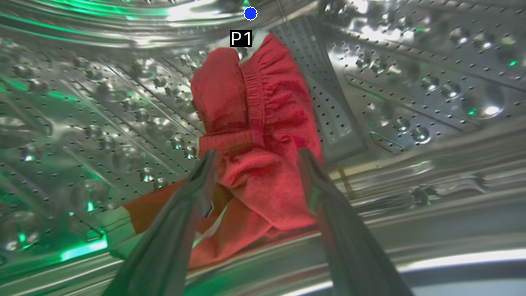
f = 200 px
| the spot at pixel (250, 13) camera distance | 0.273m. |
